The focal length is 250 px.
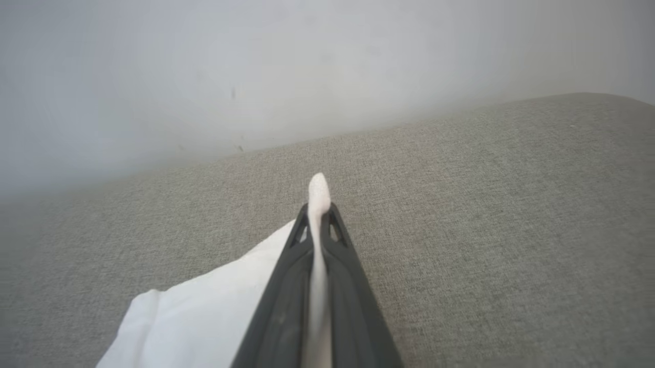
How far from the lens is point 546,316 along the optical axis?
0.101 meters

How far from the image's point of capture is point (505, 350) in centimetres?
9.3

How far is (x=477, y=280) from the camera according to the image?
112 millimetres

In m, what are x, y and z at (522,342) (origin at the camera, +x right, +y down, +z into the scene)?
(0.077, 0.063, 0.095)

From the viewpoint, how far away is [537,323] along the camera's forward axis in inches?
3.92

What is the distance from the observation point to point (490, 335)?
0.097 meters

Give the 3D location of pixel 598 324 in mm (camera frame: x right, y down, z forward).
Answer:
(114, 60, 98)

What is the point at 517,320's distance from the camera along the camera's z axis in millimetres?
100

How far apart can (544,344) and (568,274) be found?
1.56 inches

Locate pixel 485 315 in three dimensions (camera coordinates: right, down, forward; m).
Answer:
(0.066, 0.055, 0.102)

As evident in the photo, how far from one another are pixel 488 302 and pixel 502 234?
4.0 cm

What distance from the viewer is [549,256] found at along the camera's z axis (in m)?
0.120

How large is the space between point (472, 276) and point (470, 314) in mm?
18

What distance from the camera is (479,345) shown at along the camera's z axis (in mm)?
95

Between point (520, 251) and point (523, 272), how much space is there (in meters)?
0.011

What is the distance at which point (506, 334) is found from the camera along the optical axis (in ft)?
0.320

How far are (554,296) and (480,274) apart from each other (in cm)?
3.2
